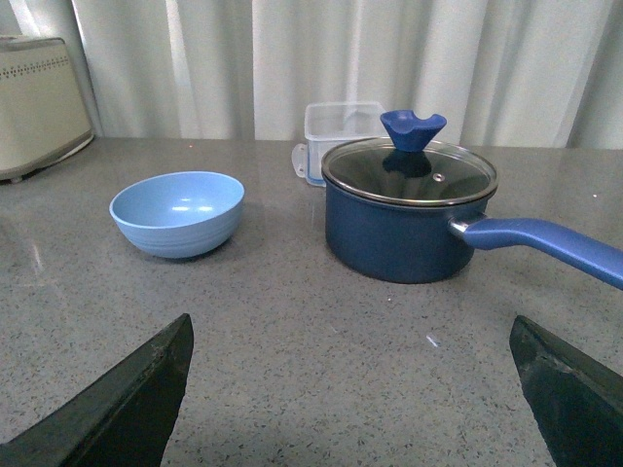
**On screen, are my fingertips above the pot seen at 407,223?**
no

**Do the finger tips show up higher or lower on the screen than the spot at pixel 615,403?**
higher

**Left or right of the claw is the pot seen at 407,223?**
right

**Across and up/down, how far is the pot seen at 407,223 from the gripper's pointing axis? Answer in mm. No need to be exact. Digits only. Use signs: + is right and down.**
(71, 82)

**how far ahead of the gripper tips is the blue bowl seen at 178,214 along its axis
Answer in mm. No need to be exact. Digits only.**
331

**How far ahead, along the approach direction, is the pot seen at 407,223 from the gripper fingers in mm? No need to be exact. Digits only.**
212

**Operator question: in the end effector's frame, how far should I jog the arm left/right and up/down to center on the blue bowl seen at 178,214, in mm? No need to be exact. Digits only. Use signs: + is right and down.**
(-166, 134)

